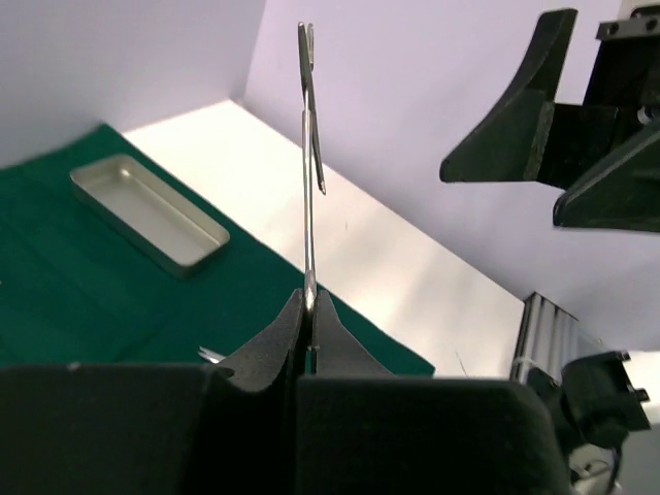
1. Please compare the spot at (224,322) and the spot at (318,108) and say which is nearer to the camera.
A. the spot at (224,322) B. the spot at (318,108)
A
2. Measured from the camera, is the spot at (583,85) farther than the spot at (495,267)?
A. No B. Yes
A
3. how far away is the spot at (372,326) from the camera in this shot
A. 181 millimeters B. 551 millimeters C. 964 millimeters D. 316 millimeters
B
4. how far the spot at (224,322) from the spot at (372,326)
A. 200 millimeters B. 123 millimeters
A
